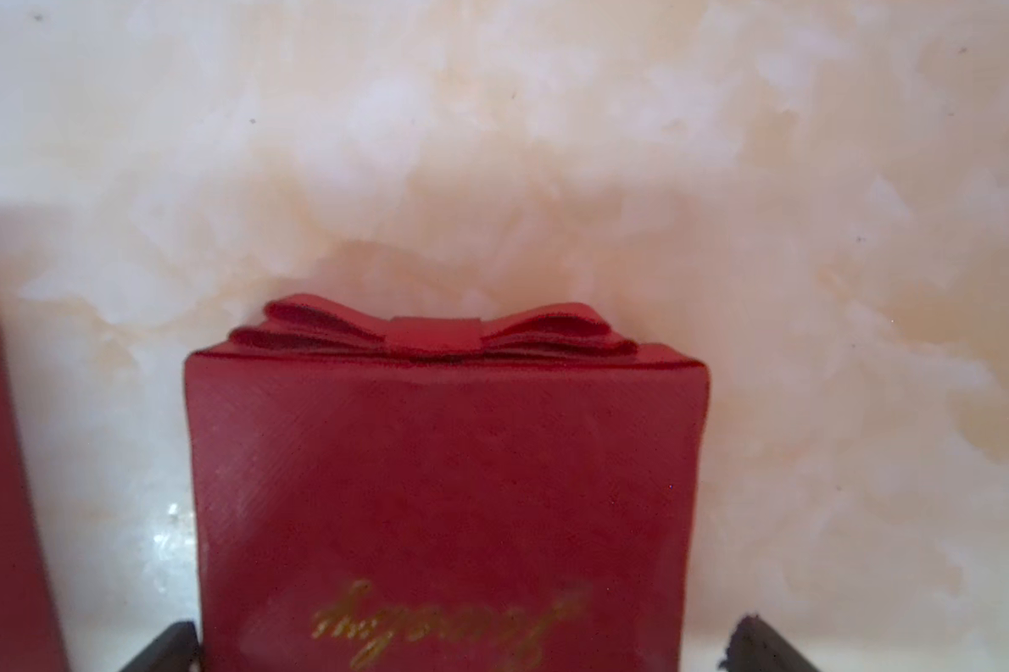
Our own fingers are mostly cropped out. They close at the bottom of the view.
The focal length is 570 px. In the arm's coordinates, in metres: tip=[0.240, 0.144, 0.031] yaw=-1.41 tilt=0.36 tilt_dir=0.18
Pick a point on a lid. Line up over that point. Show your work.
Lid: at (440, 510)
Going straight down, the gripper lands at: (463, 658)
Error right in the picture ≈ -0.004 m
Error up in the picture ≈ 0.025 m
Picture right, in the arm's axes = (cos(yaw), sin(yaw)) = (cos(-1.41), sin(-1.41)) = (0.160, -0.987)
Picture up, in the arm's axes = (-sin(yaw), cos(yaw)) = (0.987, 0.160)
Move = error right × picture right + error up × picture up = -0.004 × (0.160, -0.987) + 0.025 × (0.987, 0.160) = (0.024, 0.008) m
Target = tip + move = (0.240, 0.144) + (0.024, 0.008) = (0.264, 0.152) m
Distance to move = √(0.024² + 0.008²) = 0.025 m
Lined up already (within 0.02 m)? 0.025 ≥ 0.02, so no
